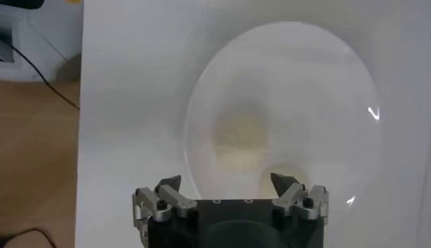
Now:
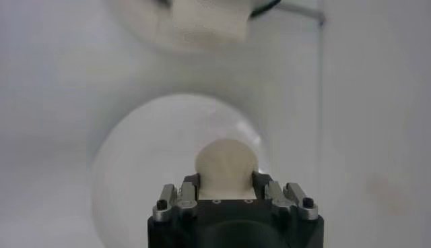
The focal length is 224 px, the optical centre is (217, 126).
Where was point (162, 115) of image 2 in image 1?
[264, 51]
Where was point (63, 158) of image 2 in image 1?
[154, 95]
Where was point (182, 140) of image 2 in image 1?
[282, 85]
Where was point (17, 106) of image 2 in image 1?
[109, 31]
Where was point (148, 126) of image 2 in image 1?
[247, 63]
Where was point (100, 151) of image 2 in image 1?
[196, 89]
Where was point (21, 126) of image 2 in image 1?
[113, 54]
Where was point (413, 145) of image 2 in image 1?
out of view
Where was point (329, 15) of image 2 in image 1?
out of view
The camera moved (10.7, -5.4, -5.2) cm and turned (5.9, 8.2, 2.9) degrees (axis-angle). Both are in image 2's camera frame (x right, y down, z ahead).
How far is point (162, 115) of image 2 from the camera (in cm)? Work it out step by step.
Match in image 1: (264, 51)
Lens distortion: small
With the camera's turn undone = (264, 51) rotated by (-5.9, -8.2, -2.9) degrees = (227, 76)
Parallax in x = 227 - 162 = 65 px
Pixels from centre = 227 - 217 = 10 px
Depth = (focal length * move right - pixels from centre * move ahead) / parallax = (224 * 10.7 - 10 * (-5.2)) / 65 = (2396.8 - (-52)) / 65 = 2448.8 / 65 = 37.7 cm
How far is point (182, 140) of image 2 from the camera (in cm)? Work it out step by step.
Match in image 1: (282, 85)
Lens distortion: small
With the camera's turn undone = (282, 85) rotated by (-5.9, -8.2, -2.9) degrees = (246, 107)
Parallax in x = 246 - 182 = 64 px
Pixels from centre = 246 - 217 = 29 px
Depth = (focal length * move right - pixels from centre * move ahead) / parallax = (224 * 10.7 - 29 * (-5.2)) / 64 = (2396.8 - (-150.8)) / 64 = 2547.6 / 64 = 39.8 cm
